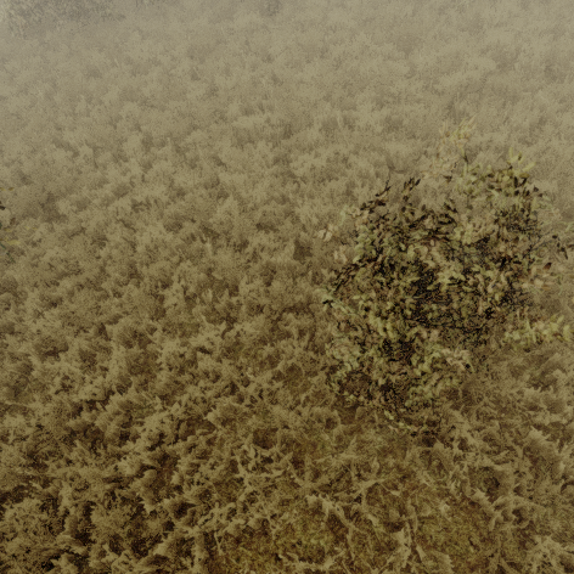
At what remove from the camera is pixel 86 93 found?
10.6 metres

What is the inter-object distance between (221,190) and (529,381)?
6.08 metres

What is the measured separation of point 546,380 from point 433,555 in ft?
8.09

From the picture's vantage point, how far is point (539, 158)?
6764 mm

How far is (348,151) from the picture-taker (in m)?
7.41

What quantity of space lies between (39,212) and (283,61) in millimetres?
6788

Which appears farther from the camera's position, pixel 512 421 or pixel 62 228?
pixel 62 228

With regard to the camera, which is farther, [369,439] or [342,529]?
[369,439]

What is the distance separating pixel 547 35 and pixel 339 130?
5.17 metres

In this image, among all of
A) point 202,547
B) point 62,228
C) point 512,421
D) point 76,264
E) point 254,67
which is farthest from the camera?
point 254,67

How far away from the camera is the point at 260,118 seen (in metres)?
8.40

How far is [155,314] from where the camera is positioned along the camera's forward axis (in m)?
6.32

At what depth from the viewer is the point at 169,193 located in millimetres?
7420

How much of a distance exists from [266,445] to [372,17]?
10798mm

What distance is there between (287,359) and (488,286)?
309 cm

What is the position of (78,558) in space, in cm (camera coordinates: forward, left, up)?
(426, 251, -326)

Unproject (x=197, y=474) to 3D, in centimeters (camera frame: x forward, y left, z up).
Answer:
(428, 104, -219)

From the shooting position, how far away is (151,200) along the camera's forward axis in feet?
23.8

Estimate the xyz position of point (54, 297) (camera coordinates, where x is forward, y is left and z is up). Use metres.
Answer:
(6.46, 3.99, -0.20)

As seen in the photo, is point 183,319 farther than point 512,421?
Yes

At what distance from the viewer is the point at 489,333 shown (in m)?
3.22

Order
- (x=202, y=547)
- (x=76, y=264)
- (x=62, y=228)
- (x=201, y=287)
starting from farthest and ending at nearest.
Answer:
1. (x=62, y=228)
2. (x=76, y=264)
3. (x=201, y=287)
4. (x=202, y=547)

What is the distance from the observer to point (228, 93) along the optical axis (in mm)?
9766
